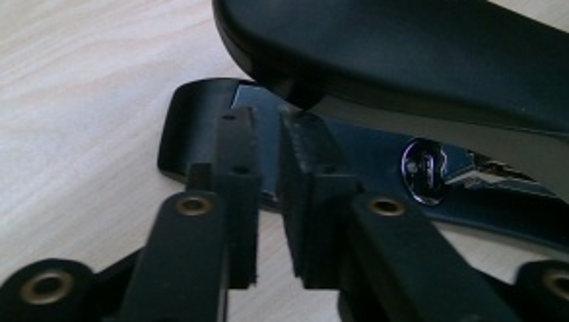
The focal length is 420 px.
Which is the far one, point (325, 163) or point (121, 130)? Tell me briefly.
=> Comparing point (325, 163) with point (121, 130), the object at greater depth is point (121, 130).
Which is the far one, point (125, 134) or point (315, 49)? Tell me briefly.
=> Comparing point (125, 134) with point (315, 49), the object at greater depth is point (125, 134).
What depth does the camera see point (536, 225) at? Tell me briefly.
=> The camera is separated from point (536, 225) by 0.190 metres.
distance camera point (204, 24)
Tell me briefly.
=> Relative to the camera, point (204, 24) sits at a depth of 0.192 metres.
